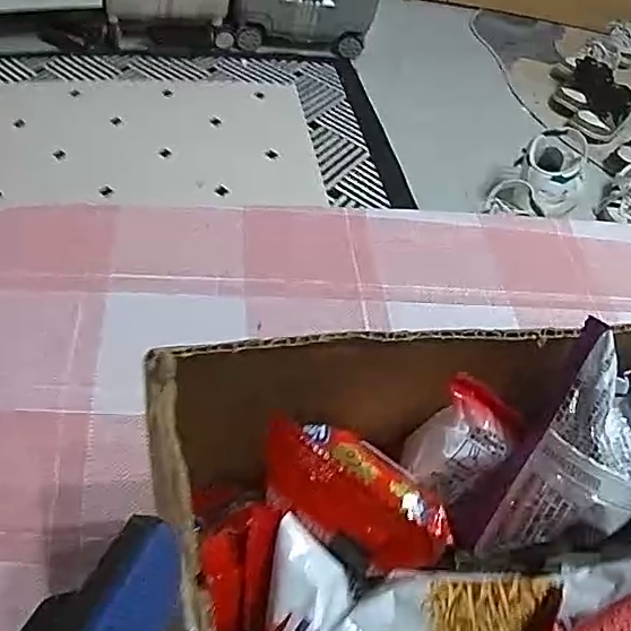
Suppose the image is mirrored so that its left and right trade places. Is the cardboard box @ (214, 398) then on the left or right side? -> right
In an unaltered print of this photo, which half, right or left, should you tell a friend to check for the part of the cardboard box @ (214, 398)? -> left
